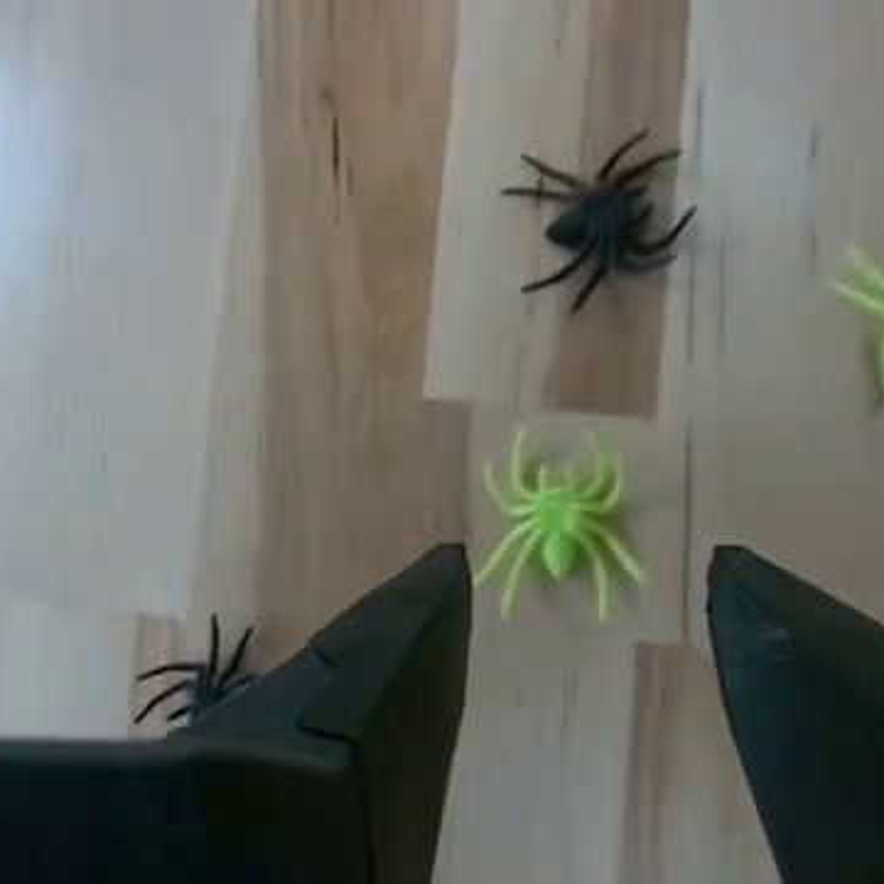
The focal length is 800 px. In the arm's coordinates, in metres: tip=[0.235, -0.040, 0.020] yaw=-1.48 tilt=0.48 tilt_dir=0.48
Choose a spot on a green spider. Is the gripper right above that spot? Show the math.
Green spider: pixel (558, 521)
Going straight down, the gripper lands at: (618, 575)
Error right in the picture ~ -0.010 m
Error up in the picture ~ 0.009 m
Picture right, in the arm's axes = (cos(yaw), sin(yaw)) = (cos(-1.48), sin(-1.48)) = (0.091, -0.996)
Picture up, in the arm's axes = (-sin(yaw), cos(yaw)) = (0.996, 0.091)
Move = error right * picture right + error up * picture up = -0.010 * (0.091, -0.996) + 0.009 * (0.996, 0.091) = (0.008, 0.011) m
New position = tip + move = (0.235, -0.040) + (0.008, 0.011) = (0.243, -0.029) m
Length of the move = sqrt(0.008**2 + 0.011**2) = 0.014 m
Lined up (within 0.02 m)? 0.014 < 0.02, so yes
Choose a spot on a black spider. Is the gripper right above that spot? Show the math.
Black spider: pixel (595, 227)
Going straight down, the gripper lands at: (618, 575)
Error right in the picture ~ -0.003 m
Error up in the picture ~ 0.060 m
Picture right, in the arm's axes = (cos(yaw), sin(yaw)) = (cos(-1.48), sin(-1.48)) = (0.091, -0.996)
Picture up, in the arm's axes = (-sin(yaw), cos(yaw)) = (0.996, 0.091)
Move = error right * picture right + error up * picture up = -0.003 * (0.091, -0.996) + 0.060 * (0.996, 0.091) = (0.059, 0.008) m
New position = tip + move = (0.235, -0.040) + (0.059, 0.008) = (0.294, -0.032) m
Length of the move = sqrt(0.059**2 + 0.008**2) = 0.060 m
Lined up (within 0.02 m)? 0.060 >= 0.02, so no
